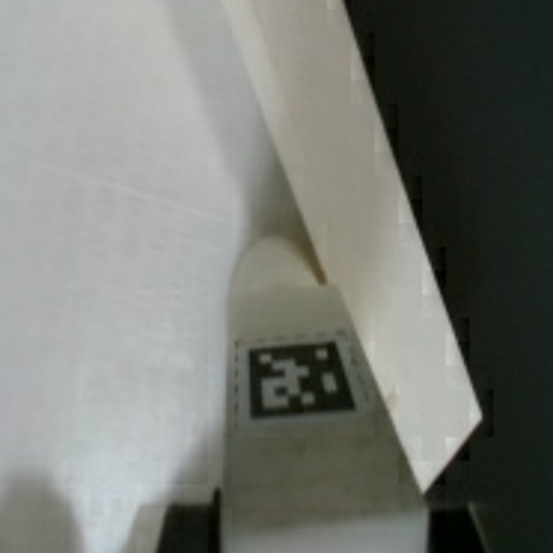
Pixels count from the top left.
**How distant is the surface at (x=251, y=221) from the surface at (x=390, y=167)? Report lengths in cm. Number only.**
4.9

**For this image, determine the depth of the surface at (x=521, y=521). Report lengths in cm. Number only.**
18.6

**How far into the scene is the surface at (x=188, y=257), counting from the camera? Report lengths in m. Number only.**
0.159

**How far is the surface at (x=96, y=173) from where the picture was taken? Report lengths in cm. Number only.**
15.3

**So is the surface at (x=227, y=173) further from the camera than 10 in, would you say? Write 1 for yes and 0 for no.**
0

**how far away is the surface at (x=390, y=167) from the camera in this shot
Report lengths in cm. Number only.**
13.3

